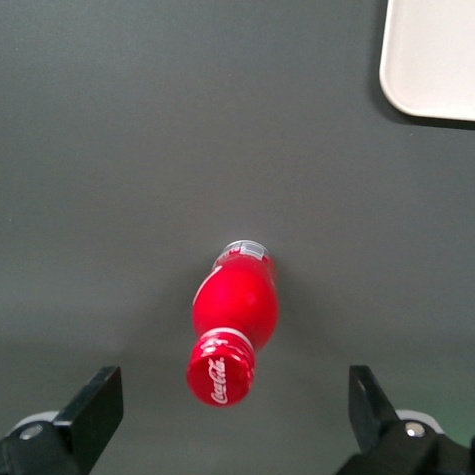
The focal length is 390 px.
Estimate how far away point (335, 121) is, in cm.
31.6
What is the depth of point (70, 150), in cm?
31.9
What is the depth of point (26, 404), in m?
0.358
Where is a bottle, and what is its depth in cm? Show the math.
Pixel: (236, 299)
Endpoints: (193, 320), (274, 326)
Size in the image = sqrt((274 - 193)**2 + (326 - 320)**2) = 81 px
Physical size ~ 4.6 cm
Distance = focal length * physical size / size in the image = 390 * 4.6 / 81 = 22.1 cm
